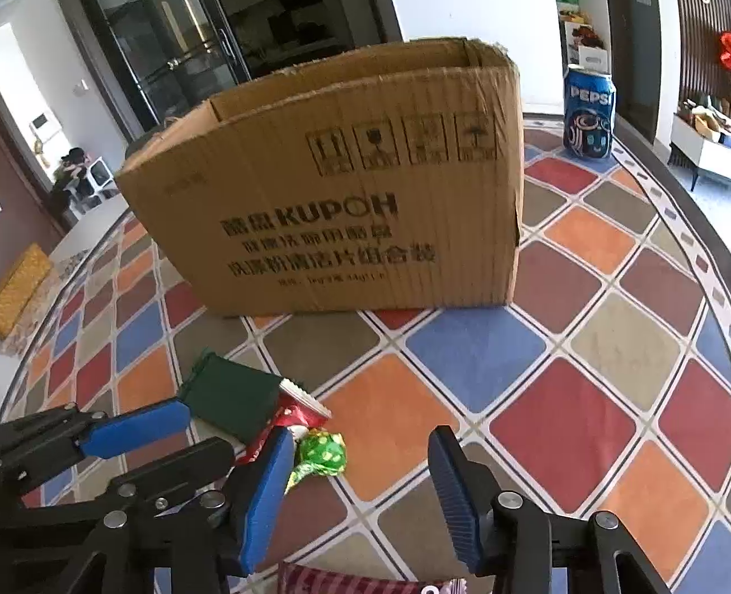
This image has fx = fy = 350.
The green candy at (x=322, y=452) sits 16 centimetres from the camera.
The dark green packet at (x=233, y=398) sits 21 centimetres from the camera.
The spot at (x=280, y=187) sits 17 centimetres from the camera.
